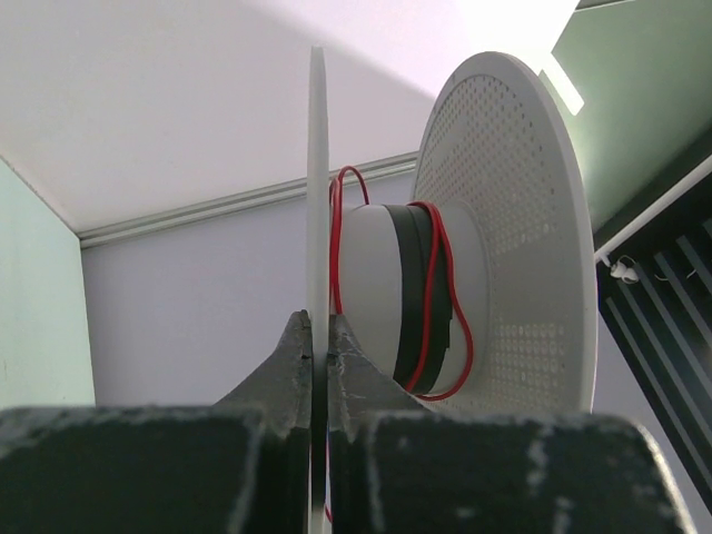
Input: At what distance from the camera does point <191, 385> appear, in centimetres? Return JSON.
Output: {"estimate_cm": 84.1}
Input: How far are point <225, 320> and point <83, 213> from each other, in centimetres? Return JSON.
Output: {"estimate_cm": 33.2}
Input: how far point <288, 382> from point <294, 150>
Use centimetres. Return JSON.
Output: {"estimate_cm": 86.1}
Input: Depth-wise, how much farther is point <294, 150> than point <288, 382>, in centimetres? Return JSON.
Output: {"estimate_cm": 81.8}
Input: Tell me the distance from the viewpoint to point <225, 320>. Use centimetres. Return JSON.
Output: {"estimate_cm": 89.7}
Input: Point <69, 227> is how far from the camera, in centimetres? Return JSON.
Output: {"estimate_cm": 87.8}
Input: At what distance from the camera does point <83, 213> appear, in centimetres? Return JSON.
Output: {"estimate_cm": 86.2}
